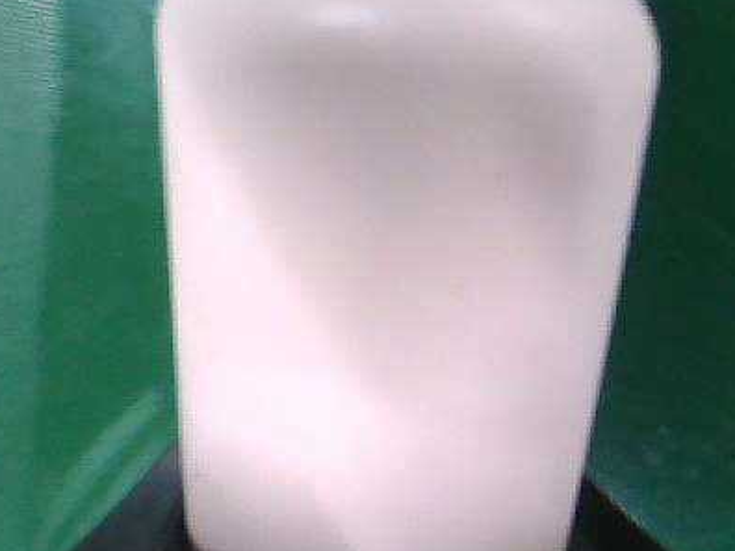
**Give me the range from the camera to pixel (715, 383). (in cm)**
18.4 cm

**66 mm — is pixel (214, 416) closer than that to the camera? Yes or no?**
No

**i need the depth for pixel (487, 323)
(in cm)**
8.3 cm

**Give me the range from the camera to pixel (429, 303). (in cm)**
8.0 cm

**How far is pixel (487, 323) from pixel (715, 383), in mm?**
117 mm

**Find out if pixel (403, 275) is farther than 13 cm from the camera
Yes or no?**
No

